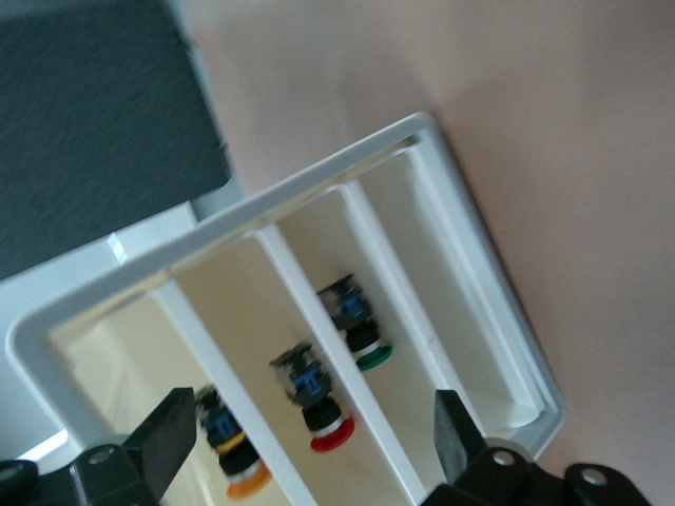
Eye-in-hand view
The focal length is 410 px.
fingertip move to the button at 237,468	6.1 cm left, then 9.2 cm down, then 10.7 cm forward
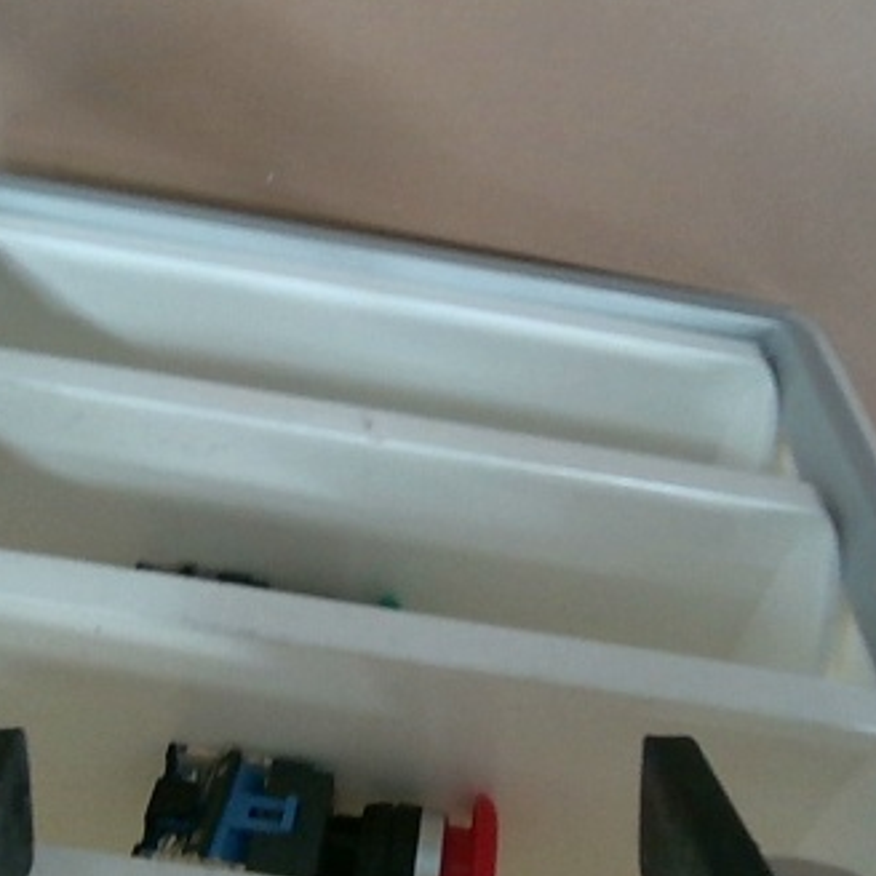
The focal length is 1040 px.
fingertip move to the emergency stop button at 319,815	0.8 cm left, then 3.5 cm down, then 6.0 cm forward
